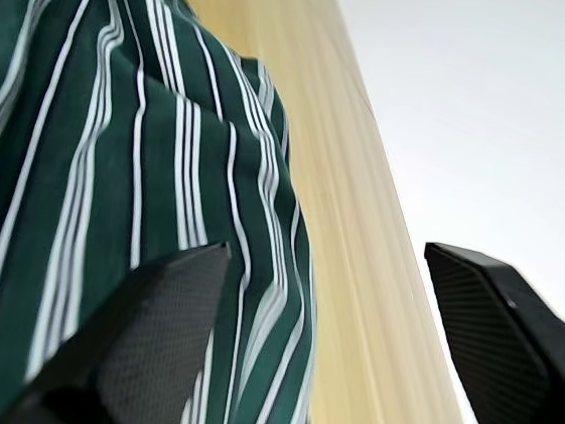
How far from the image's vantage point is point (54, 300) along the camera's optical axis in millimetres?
111

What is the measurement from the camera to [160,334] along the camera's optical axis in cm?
6.4

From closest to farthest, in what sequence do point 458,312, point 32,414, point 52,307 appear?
point 32,414 → point 458,312 → point 52,307

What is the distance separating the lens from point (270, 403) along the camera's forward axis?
0.155m

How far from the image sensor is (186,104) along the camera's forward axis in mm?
172

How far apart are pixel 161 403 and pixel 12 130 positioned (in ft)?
0.362

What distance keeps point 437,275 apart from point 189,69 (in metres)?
0.174

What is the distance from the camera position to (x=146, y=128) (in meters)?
0.148

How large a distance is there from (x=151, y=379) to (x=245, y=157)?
14.7 centimetres

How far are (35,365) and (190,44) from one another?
0.584 ft

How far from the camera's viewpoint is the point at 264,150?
0.211m

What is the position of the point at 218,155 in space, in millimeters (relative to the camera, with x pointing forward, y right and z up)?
(176, -36, 31)

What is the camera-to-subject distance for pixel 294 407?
16.5cm

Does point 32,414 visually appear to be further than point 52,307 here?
No

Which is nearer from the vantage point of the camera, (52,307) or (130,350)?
(130,350)

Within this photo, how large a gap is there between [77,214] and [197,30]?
0.144 m

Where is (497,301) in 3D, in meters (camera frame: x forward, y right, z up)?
(0.058, 0.043, -0.018)

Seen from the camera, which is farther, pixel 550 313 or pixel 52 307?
pixel 52 307

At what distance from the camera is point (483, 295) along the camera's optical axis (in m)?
0.062

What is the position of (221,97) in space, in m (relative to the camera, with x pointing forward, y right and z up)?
(0.199, -0.038, 0.072)

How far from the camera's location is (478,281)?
6.4 centimetres

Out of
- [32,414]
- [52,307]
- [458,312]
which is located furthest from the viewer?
[52,307]

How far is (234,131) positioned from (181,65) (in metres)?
0.045
